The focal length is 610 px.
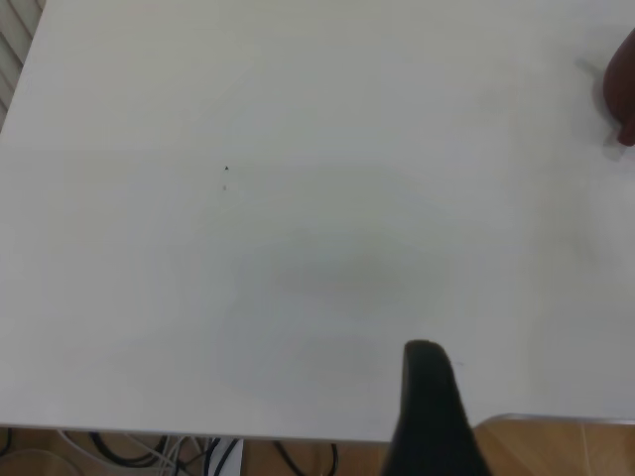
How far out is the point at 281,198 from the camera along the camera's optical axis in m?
0.546

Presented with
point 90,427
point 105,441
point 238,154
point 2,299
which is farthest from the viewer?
point 105,441

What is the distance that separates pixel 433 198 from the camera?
21.33 inches

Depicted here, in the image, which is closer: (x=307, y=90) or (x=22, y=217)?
(x=22, y=217)

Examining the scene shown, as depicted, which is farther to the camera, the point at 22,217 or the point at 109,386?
the point at 22,217

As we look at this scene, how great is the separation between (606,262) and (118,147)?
446mm

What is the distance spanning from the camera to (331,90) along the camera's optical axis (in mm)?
597

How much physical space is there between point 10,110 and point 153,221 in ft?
0.649

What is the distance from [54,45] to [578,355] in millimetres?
580

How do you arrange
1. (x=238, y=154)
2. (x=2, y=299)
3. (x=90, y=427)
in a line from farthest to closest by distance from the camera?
(x=238, y=154)
(x=2, y=299)
(x=90, y=427)

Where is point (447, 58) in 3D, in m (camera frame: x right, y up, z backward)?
(0.123, 0.188, -0.611)

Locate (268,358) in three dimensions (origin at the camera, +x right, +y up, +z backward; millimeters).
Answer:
(-45, -90, -483)

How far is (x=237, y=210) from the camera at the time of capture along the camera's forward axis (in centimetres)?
54.2

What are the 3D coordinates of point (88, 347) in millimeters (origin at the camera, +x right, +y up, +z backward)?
(-189, -82, -492)

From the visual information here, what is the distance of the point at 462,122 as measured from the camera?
57.7 centimetres

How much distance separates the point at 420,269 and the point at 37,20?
0.489 meters

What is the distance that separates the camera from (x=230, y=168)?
0.562 meters

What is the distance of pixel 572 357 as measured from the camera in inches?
18.81

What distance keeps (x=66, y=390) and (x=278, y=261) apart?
194 mm

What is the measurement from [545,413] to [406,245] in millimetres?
170

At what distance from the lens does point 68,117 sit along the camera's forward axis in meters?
0.591

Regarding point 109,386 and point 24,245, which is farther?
point 24,245

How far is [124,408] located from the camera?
470mm
